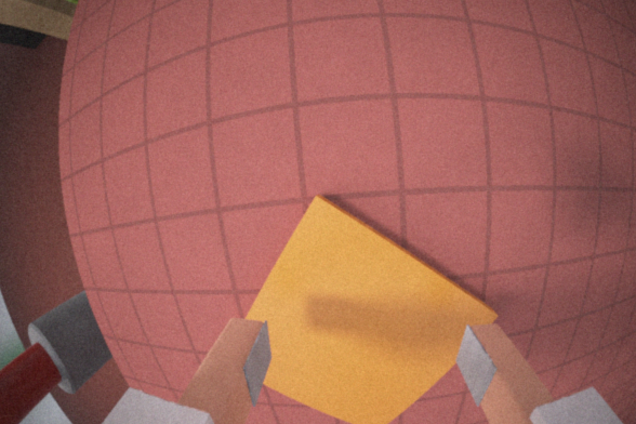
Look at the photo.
How far away is the tile from the hand's fingertips?
approx. 2.5 cm
How far away is the spot at (386, 410) from the hand's fingertips?
approx. 7.2 cm
How far away is the spot at (533, 26) from the hand's fingertips?
approx. 16.6 cm
How far away is the spot at (405, 56) from the hand's fingertips?
approx. 11.2 cm
